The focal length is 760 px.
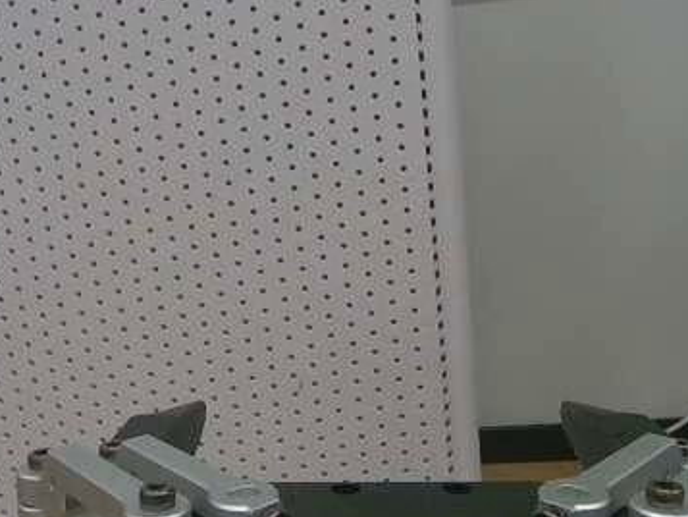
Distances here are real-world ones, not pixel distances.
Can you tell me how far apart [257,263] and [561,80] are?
2.084ft

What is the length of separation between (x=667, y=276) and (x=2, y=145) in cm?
90.1

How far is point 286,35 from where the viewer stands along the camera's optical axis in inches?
22.24

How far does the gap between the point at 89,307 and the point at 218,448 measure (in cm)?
15.9

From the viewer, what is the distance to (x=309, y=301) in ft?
1.993

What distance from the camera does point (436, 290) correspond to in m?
0.598

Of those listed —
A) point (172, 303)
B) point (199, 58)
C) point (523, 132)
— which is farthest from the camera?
point (523, 132)

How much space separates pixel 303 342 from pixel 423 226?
13.4 cm

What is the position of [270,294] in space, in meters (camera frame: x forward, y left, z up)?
(0.609, 0.058, -0.029)

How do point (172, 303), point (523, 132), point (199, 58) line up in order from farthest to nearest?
point (523, 132) → point (172, 303) → point (199, 58)

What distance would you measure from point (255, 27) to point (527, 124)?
60.2 centimetres

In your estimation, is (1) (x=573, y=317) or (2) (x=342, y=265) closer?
(2) (x=342, y=265)

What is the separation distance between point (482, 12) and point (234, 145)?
59.1 cm

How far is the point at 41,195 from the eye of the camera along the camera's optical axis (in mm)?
609

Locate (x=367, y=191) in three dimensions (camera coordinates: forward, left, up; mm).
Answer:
(584, -18, 51)

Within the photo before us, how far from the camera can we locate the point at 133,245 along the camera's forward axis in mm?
611

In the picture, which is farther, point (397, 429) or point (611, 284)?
point (611, 284)

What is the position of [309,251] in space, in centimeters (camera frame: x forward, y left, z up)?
(59.9, 2.7, 0.5)

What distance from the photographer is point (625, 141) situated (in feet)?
3.487

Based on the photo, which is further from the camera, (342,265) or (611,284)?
(611,284)

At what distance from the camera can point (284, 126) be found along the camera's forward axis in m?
0.579

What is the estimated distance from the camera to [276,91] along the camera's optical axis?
574mm

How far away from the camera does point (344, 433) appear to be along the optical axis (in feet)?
2.063
